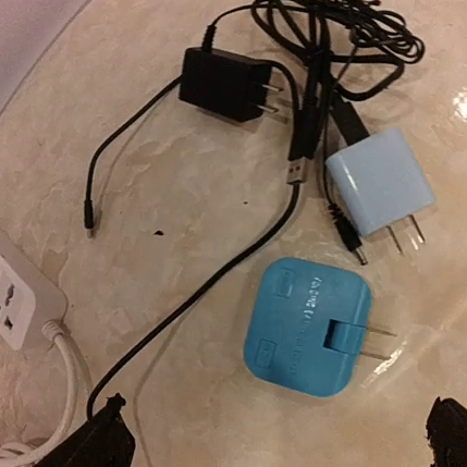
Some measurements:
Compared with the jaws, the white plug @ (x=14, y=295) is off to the left.
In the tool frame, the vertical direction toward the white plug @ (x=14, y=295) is down.
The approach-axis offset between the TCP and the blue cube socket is 3.3 inches.
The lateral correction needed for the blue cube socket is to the right.
